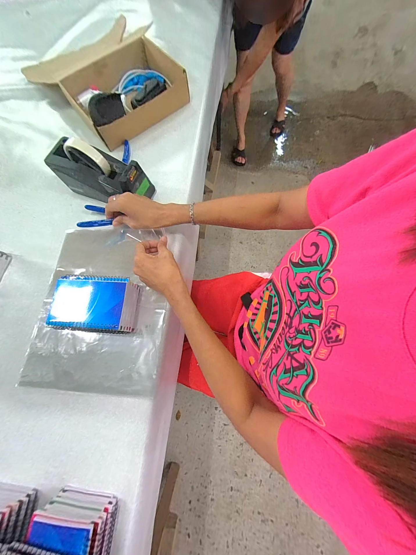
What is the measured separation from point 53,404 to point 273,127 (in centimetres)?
185.0

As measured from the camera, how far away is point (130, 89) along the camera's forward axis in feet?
1.862

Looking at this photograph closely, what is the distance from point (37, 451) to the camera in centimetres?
33.5

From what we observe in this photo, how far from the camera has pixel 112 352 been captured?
375 millimetres

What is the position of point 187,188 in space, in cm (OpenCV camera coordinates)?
(-4.9, -21.3, 47.9)

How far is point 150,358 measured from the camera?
37.3cm

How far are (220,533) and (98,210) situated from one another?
1.332 meters

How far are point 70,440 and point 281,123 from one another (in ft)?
6.361

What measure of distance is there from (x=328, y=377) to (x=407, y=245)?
0.409 ft

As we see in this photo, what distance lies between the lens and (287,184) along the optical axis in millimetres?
1387

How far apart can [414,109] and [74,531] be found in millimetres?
2382

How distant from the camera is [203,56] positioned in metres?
0.607

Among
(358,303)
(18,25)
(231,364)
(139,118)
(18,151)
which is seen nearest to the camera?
(358,303)

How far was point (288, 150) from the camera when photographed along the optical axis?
1.412 metres

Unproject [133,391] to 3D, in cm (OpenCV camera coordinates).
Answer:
(-13.2, 20.1, 35.5)

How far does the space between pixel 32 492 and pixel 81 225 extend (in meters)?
0.446

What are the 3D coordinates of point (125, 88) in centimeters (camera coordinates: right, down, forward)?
(-23.2, -52.9, 56.1)

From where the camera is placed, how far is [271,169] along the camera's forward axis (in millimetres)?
1387

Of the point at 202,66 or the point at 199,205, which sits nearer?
the point at 199,205

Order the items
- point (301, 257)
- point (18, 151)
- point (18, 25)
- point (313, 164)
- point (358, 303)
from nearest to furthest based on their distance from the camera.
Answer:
1. point (358, 303)
2. point (301, 257)
3. point (18, 151)
4. point (18, 25)
5. point (313, 164)

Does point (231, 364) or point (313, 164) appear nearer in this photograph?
point (231, 364)

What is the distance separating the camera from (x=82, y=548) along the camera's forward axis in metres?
0.255

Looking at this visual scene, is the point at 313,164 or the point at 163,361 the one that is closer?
the point at 163,361
